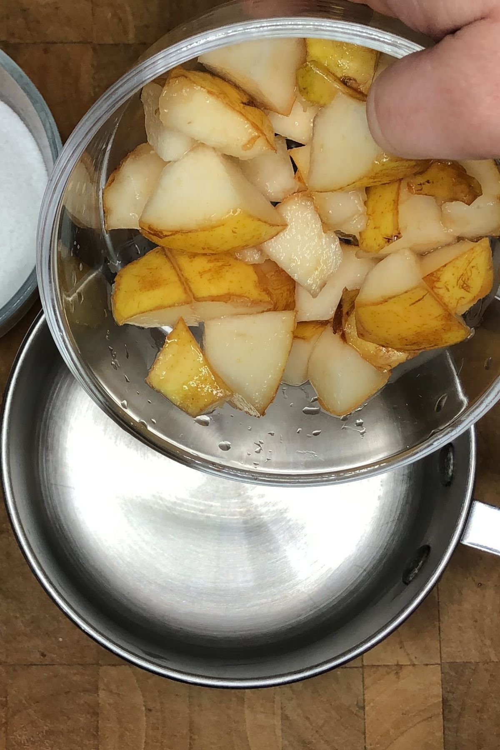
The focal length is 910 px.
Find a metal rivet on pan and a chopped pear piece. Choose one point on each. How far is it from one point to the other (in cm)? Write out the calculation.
Metal rivet on pan: pixel (446, 464), depth ≈ 31.3 cm
Chopped pear piece: pixel (208, 207), depth ≈ 22.5 cm
Offset in the image plane ≈ 10.6 cm
Depth offset = 31.3 − 22.5 = 8.8 cm
Distance = √(offset in the image plane² + depth offset²) = √(10.6² + 8.8²) = 13.8 cm
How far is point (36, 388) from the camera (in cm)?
31.1
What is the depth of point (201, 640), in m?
0.319
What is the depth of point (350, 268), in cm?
25.2
